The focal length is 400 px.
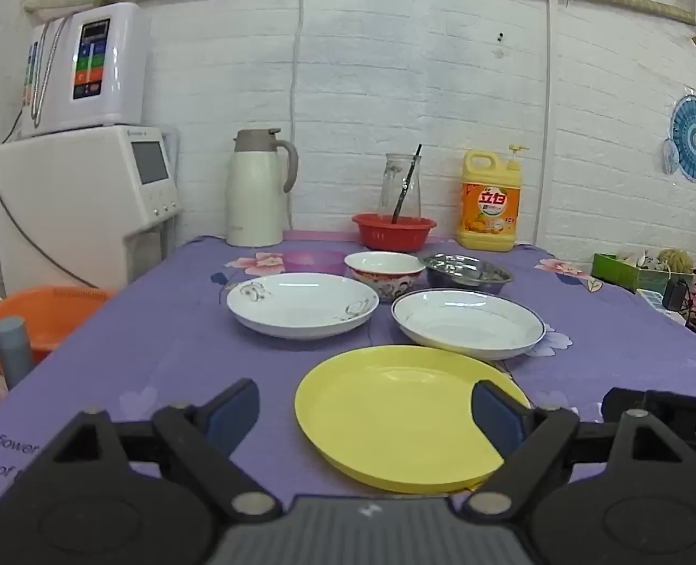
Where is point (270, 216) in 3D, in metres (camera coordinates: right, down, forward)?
(-0.170, -0.142, 0.861)

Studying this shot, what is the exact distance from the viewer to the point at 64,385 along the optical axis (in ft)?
0.992

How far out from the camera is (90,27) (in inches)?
23.95

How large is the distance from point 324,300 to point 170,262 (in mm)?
355

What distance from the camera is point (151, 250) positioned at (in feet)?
2.949

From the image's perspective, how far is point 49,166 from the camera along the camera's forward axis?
665 millimetres

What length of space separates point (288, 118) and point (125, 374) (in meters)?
0.757

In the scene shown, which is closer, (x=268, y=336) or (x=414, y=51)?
(x=268, y=336)

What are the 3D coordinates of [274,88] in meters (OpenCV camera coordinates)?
(-0.183, -0.469, 0.891)

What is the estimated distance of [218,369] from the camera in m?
0.364

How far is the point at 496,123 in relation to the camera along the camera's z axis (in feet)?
3.101

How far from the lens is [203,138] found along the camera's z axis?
91.3 cm

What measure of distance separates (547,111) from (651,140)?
1.395ft

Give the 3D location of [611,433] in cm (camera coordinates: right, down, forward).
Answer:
(6.4, 3.7, 7.9)

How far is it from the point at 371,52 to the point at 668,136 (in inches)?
39.53

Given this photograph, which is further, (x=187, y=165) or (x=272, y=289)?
(x=187, y=165)

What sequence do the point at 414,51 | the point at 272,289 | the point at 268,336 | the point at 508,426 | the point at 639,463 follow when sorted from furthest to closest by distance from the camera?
the point at 414,51 → the point at 272,289 → the point at 268,336 → the point at 508,426 → the point at 639,463

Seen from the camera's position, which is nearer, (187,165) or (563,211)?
(187,165)

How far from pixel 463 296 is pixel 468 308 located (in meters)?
0.018

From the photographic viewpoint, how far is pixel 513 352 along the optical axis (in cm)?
36.7

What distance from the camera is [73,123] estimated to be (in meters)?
0.669

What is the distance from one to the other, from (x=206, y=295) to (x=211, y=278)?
0.244 feet

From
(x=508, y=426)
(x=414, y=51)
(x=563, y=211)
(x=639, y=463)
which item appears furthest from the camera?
(x=563, y=211)
